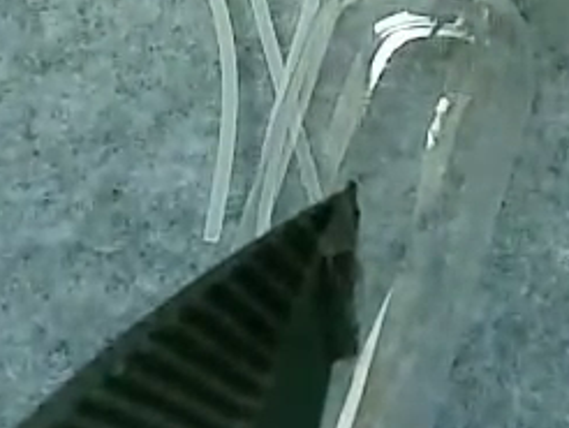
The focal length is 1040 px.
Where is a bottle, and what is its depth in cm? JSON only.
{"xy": [408, 93], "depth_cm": 20.7}
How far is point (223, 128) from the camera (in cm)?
20.7
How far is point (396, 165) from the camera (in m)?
0.205
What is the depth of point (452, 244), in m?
0.202
